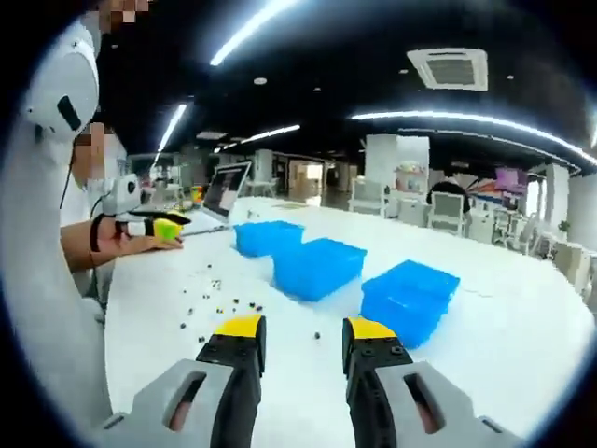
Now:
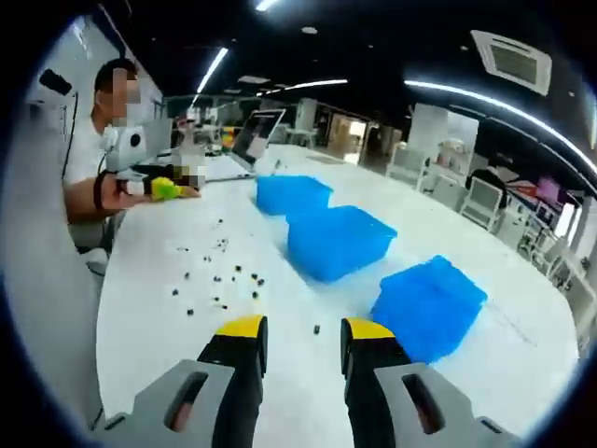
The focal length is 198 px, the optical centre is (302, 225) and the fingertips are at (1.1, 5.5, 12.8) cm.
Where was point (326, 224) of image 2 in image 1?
[305, 255]
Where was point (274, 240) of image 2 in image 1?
[262, 275]
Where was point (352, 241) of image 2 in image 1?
[329, 266]
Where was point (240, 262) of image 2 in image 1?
[236, 296]
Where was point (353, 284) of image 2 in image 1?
[338, 298]
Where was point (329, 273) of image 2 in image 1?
[316, 293]
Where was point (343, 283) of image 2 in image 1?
[329, 298]
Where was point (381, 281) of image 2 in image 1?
[362, 285]
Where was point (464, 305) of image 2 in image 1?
[438, 293]
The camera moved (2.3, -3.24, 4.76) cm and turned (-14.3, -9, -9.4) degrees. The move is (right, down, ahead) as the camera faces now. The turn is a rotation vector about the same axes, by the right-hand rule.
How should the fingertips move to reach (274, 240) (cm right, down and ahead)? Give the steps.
Same point in image 1: (262, 275)
Lens distortion: too large to triangulate
Depth ≈ 34.8 cm
Right of the camera = (x − centre x) × depth ÷ focal length = (274 − 302) × 34.8 ÷ 198 = -4.9 cm
Down from the camera = (y − centre y) × depth ÷ focal length = (240 − 225) × 34.8 ÷ 198 = 2.6 cm
From the fingertips = (right, down, depth) − fingertips = (-4.9, 2.6, 34.8) − (1.1, 5.5, 12.8) = (-6.0, -2.9, 22.0) cm
Would the fingertips close on that exact spot? no
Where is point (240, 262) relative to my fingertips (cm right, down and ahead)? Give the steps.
Same point in image 1: (236, 296)
Lens distortion: too large to triangulate
Depth ≈ 28.2 cm
Right of the camera ≈ -9.4 cm
Down from the camera ≈ 5.5 cm
From the fingertips = (right, down, depth) − fingertips = (-9.4, 5.5, 28.2) − (1.1, 5.5, 12.8) = (-10.5, 0.0, 15.4) cm
Would the fingertips close on that exact spot? no
